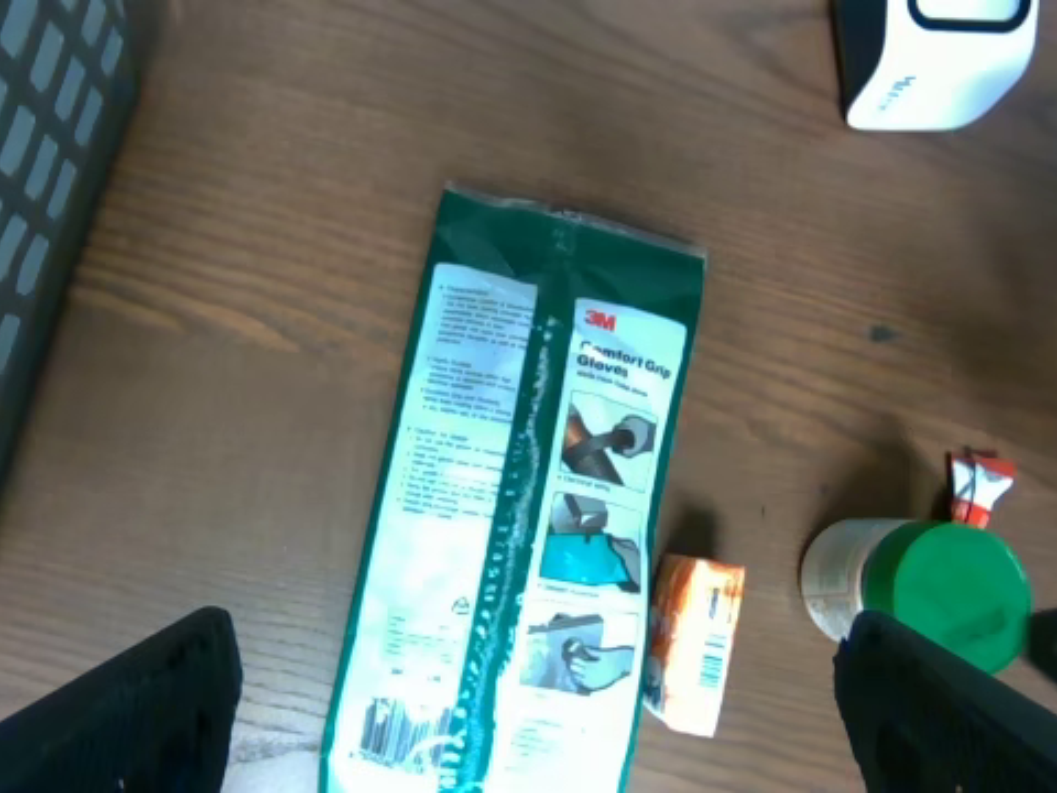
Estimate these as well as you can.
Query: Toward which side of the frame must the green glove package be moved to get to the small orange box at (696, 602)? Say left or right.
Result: Right.
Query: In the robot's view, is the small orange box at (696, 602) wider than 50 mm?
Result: No.
